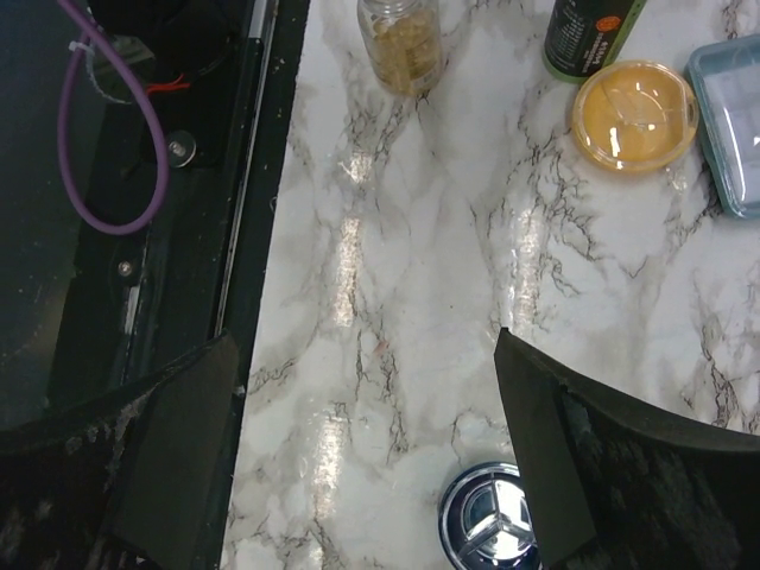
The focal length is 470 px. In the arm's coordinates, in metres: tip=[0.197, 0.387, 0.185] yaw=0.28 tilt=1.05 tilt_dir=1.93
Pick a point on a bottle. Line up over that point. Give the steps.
Bottle: pixel (399, 29)
Where the gripper would land: (409, 359)
Offset right in the picture ≈ 0.004 m
Offset up in the picture ≈ 0.191 m
Picture right, in the arm's axes = (cos(yaw), sin(yaw)) = (cos(0.28), sin(0.28)) = (0.961, 0.276)
Picture up, in the arm's axes = (-sin(yaw), cos(yaw)) = (-0.276, 0.961)
Move = offset right * picture right + offset up * picture up = 0.004 * (0.961, 0.276) + 0.191 * (-0.276, 0.961) = (-0.049, 0.185) m
Goal = tip + move = (0.197, 0.387) + (-0.049, 0.185) = (0.148, 0.572) m
Distance to move = sqrt((-0.049)^2 + 0.185^2) = 0.191 m
Lined up before the move (within 0.02 m)? 0.191 >= 0.02, so no
